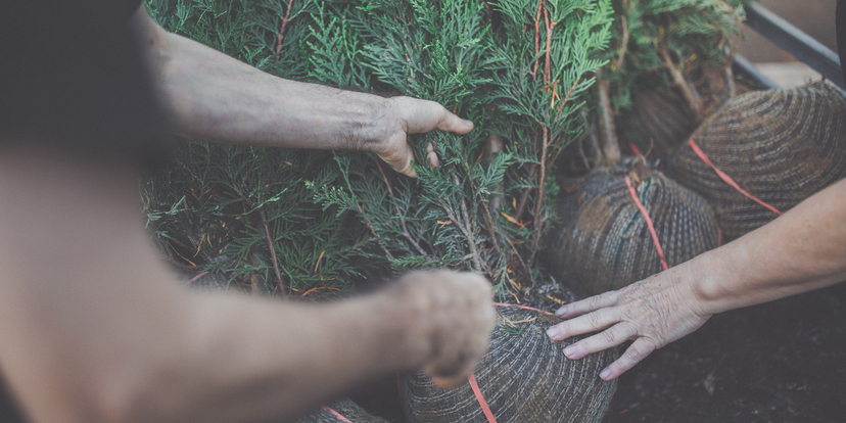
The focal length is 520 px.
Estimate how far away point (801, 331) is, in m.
0.698
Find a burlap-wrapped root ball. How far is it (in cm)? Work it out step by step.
Position in the image: (624, 231)
Edge pixels: (545, 255), (706, 204)
Apparent size = sqrt((706 - 545)^2 + (255 - 204)^2) = 169 px
Actual size ≈ 21.0 cm
Distance = focal length * actual size / apparent size = 520 * 21.0 / 169 = 64.6 cm
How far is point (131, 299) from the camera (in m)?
0.295
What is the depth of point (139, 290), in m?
0.299
